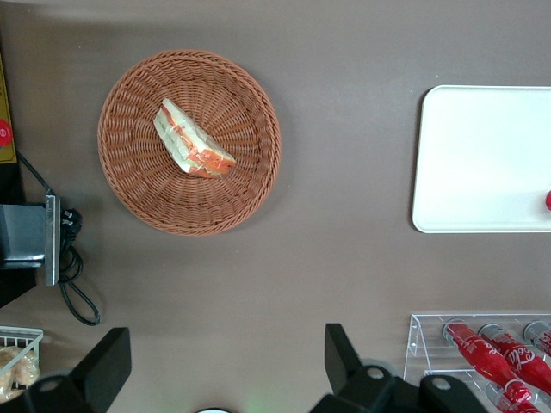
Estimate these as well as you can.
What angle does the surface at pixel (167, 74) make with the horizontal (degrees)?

58°

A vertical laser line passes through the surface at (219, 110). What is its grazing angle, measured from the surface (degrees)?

87°

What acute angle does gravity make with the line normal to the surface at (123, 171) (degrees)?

57°

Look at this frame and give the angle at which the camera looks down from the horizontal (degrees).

79°

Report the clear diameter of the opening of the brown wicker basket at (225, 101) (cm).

27.3 centimetres

